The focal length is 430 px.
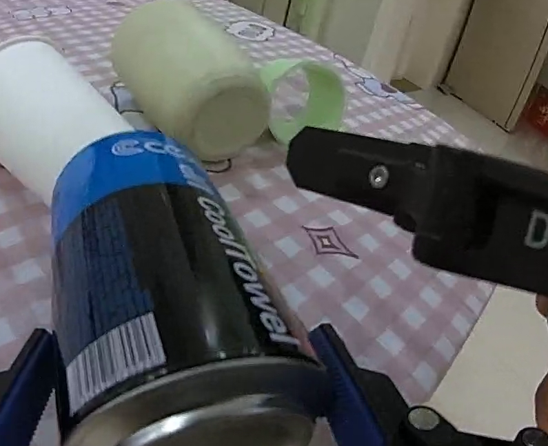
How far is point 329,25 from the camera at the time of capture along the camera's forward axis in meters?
2.205

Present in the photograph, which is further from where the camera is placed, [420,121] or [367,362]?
[420,121]

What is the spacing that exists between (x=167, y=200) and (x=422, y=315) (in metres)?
0.157

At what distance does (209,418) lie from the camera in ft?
0.242

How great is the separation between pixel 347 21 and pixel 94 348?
2380mm

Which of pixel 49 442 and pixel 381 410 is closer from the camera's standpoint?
pixel 381 410

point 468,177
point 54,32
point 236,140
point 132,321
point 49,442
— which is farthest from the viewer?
point 54,32

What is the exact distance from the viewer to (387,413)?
0.081 m

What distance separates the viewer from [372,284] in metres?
0.219

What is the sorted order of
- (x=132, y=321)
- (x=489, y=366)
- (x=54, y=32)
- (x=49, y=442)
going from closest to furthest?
(x=132, y=321)
(x=49, y=442)
(x=54, y=32)
(x=489, y=366)

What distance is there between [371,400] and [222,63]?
0.617 feet

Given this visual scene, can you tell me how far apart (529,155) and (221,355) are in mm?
3554

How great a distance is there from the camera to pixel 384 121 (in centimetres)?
39.0

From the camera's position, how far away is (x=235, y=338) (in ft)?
0.269

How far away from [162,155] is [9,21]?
420 millimetres

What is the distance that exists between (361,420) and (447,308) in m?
0.161

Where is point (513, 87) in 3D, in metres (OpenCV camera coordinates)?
(1.992, -1.051, 2.934)

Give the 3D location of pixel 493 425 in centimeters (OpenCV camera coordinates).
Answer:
(66.3, 55.9, 100.7)

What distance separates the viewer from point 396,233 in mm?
260

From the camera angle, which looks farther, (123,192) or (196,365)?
(123,192)

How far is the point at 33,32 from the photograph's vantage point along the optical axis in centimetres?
36.5

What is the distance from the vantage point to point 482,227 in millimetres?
62

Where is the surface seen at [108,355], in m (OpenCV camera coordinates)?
(-0.032, 0.027, 0.078)
